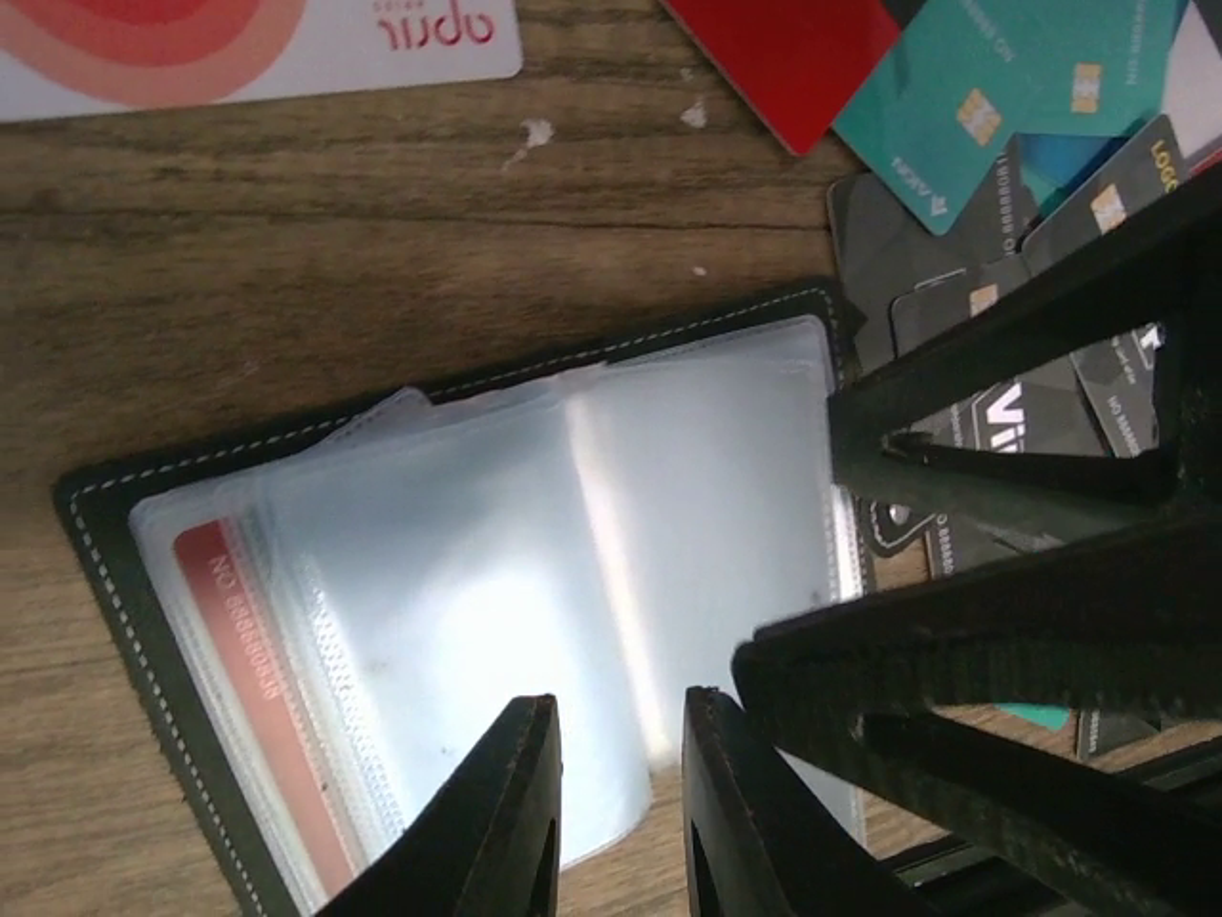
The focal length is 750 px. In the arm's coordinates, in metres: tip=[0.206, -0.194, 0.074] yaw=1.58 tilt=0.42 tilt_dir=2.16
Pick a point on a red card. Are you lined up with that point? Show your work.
Red card: pixel (795, 58)
Going straight down, the gripper lands at: (527, 597)
Gap right in the image ≈ 0.063 m
Gap up in the image ≈ 0.103 m
Image right, in the arm's axes = (cos(yaw), sin(yaw)) = (cos(1.58), sin(1.58)) = (-0.009, 1.000)
Image up, in the arm's axes = (-sin(yaw), cos(yaw)) = (-1.000, -0.009)
Move = gap right × image right + gap up × image up = 0.063 × (-0.009, 1.000) + 0.103 × (-1.000, -0.009) = (-0.104, 0.062) m
Target = tip + move = (0.206, -0.194) + (-0.104, 0.062) = (0.102, -0.132) m
Length of the move = √((-0.104)² + 0.062²) = 0.121 m
Lined up (within 0.02 m)? 0.121 ≥ 0.02, so no
